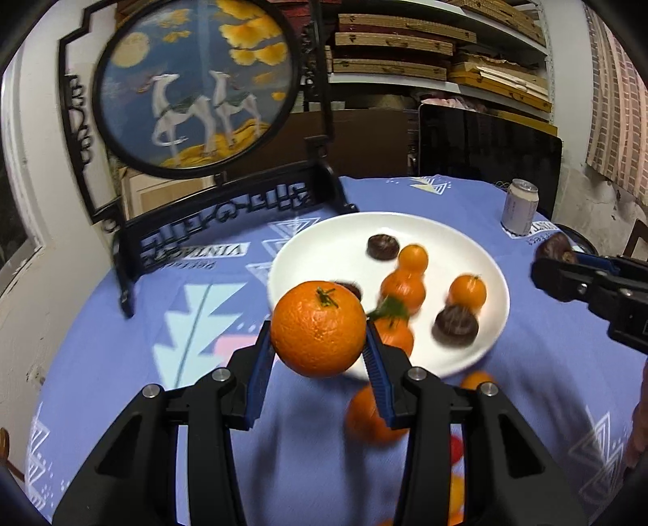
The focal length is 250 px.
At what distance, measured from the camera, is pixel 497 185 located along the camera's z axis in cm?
94.3

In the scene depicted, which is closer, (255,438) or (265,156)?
(255,438)

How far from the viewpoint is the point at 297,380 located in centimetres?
19.2

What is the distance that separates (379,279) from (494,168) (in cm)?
108.1

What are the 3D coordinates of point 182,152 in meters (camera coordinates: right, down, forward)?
(-0.187, -0.151, 0.274)

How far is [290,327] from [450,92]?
1311 mm

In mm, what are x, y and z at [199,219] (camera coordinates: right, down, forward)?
(-180, -66, 335)

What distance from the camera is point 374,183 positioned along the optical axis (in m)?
0.530

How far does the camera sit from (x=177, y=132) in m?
0.257

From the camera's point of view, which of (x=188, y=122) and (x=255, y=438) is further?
(x=188, y=122)

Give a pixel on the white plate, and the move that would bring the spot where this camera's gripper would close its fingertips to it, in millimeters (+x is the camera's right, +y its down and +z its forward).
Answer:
(308, 247), offset (-16, -55, 178)

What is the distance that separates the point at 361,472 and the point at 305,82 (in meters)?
0.473

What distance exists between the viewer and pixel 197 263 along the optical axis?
1.100 feet

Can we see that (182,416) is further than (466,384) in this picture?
No

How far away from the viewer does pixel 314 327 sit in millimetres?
94

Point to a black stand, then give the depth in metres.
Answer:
[195,85], 0.234 metres

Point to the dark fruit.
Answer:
(554, 248)

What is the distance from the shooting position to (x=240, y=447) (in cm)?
14.4

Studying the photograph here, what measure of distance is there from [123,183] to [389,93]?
1.425 metres

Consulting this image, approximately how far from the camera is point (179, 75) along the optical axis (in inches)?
8.42
